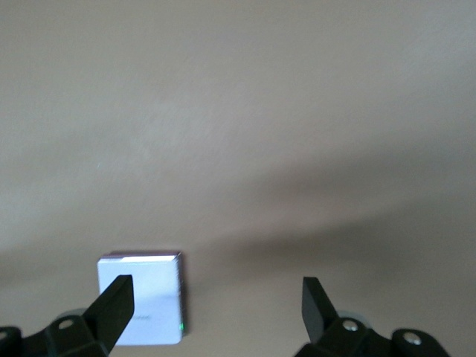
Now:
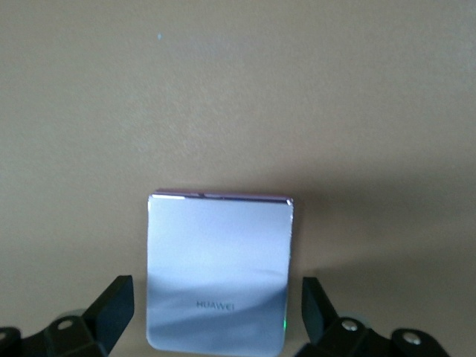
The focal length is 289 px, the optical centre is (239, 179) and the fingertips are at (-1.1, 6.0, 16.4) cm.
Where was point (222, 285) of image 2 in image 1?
[143, 306]
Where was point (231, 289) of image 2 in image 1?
[149, 308]
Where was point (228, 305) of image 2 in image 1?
[148, 316]
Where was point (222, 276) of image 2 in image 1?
[143, 301]
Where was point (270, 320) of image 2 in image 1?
[172, 323]
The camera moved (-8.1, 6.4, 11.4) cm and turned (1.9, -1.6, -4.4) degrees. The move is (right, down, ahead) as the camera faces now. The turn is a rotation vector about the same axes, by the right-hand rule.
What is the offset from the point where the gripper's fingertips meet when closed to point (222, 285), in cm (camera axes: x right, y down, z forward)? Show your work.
In image 1: (143, 306)
Lens distortion: small
With the camera's turn undone = (143, 306) rotated by (-1.9, 1.6, 4.4) degrees = (141, 309)
Shift in x = 141 - 222 = -81 px
Pixels from centre = 141 - 239 = -98 px
Depth = (focal length * move right - pixels from centre * move ahead) / shift = (289 * (-8.1) - (-98) * 11.4) / (-81) = (-2340.9 - (-1117.2)) / (-81) = -1223.7 / (-81) = 15.1 cm
Right of the camera = (x - centre x) * depth / focal length = (222 - 239) * 15.1 / 289 = -0.9 cm
Down from the camera = (y - centre y) * depth / focal length = (285 - 179) * 15.1 / 289 = 5.5 cm
From the fingertips = (right, down, depth) - fingertips = (-0.9, 5.5, 15.1) - (-1.1, 6.0, 16.4) = (0.2, -0.5, -1.3) cm
Would closing now pinch that exact spot? yes
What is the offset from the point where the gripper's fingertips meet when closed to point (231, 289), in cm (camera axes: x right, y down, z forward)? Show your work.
In image 1: (149, 308)
Lens distortion: small
With the camera's turn undone = (149, 308) rotated by (-1.9, 1.6, 4.4) degrees = (146, 311)
Shift in x = 146 - 231 = -85 px
Pixels from centre = 146 - 239 = -93 px
Depth = (focal length * move right - pixels from centre * move ahead) / shift = (289 * (-8.1) - (-93) * 11.4) / (-85) = (-2340.9 - (-1060.2)) / (-85) = -1280.7 / (-85) = 15.1 cm
Right of the camera = (x - centre x) * depth / focal length = (231 - 239) * 15.1 / 289 = -0.4 cm
Down from the camera = (y - centre y) * depth / focal length = (289 - 179) * 15.1 / 289 = 5.7 cm
From the fingertips = (right, down, depth) - fingertips = (-0.4, 5.7, 15.1) - (-1.1, 6.0, 16.4) = (0.7, -0.3, -1.3) cm
Would closing now pinch that exact spot? yes
